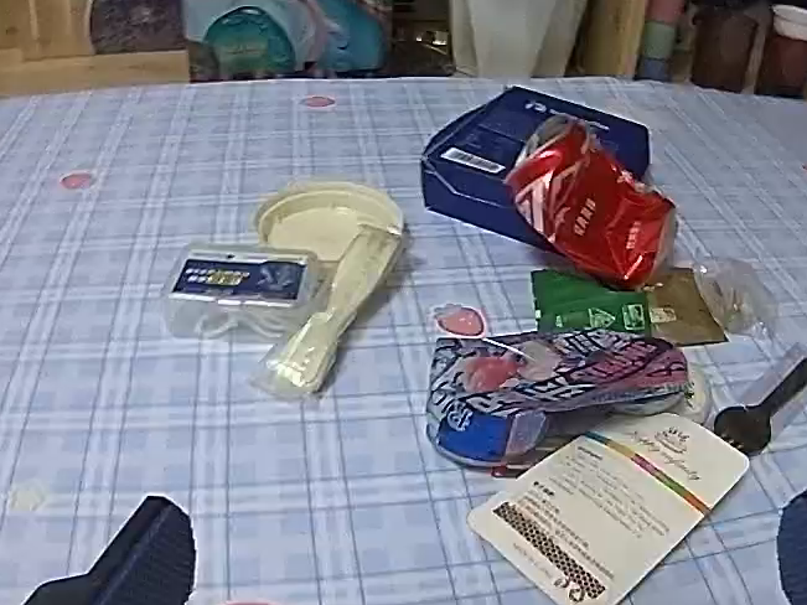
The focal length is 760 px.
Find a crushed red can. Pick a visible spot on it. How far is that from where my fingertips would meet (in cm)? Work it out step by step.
Where the fingertips would meet: at (479, 482), depth ≈ 13.1 cm
Crushed red can: at (599, 217), depth ≈ 44.4 cm
Forward = object depth - fingertip depth = 44.4 - 13.1 = 31.3 cm
Right of the fingertips ≈ 7.0 cm
Down from the fingertips ≈ -7.4 cm
Distance = sqrt(forward^2 + right^2 + down^2) = sqrt(31.3^2 + 7.0^2 + (-7.4)^2) = 32.9 cm
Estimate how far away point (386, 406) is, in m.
0.358
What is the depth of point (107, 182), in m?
0.502
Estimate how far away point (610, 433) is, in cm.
33.3
